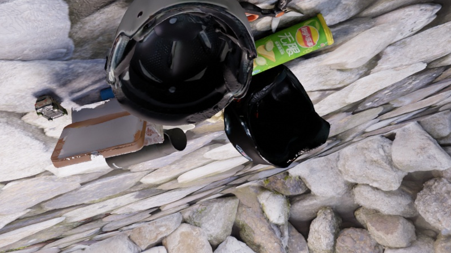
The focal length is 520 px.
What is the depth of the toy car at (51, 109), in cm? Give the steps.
Edges: (35, 109), (66, 109)
True span across the line of sight ≈ 6.3 cm
Span in pixels = 66 − 35 = 31 px
Distance = focal length × true span ÷ span in pixels = 520 × 6.3 ÷ 31 = 105.7 cm
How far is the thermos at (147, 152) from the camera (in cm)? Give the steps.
Edges: (106, 162), (186, 136)
True span across the line of sight ≈ 21.5 cm
Span in pixels = √((186 − 106)² + (162 − 136)²) = 84 px
Distance = focal length × true span ÷ span in pixels = 520 × 21.5 ÷ 84 = 133.1 cm
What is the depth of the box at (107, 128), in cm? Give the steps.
Edges: (51, 156), (163, 130)
True span across the line of sight ≈ 23.7 cm
Span in pixels = √((163 − 51)² + (156 − 130)²) = 115 px
Distance = focal length × true span ÷ span in pixels = 520 × 23.7 ÷ 115 = 107.2 cm
